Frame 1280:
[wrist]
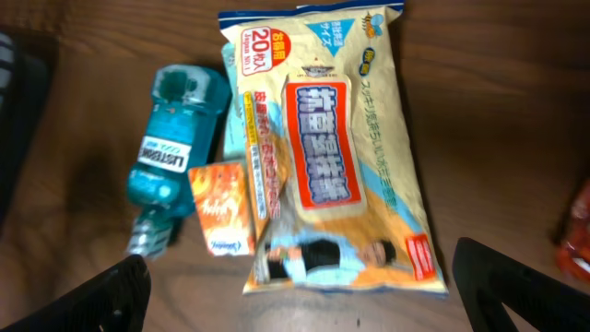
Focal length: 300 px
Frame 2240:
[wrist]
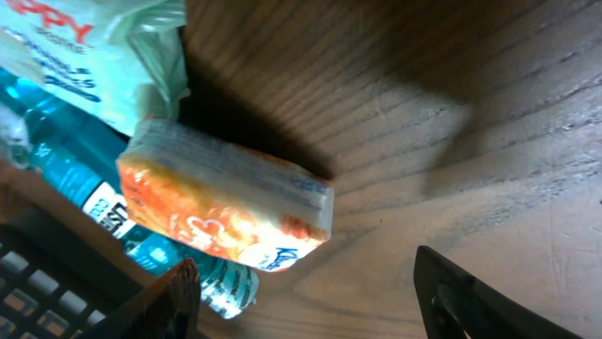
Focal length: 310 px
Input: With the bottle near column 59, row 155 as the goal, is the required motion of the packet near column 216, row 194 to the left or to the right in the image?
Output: left
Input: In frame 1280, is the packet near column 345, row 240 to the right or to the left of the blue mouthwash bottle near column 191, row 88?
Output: right
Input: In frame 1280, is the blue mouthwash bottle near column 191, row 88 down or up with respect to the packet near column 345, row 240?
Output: up
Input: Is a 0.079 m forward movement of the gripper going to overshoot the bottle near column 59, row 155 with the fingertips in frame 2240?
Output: yep
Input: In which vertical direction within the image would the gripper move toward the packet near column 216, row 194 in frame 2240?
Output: up
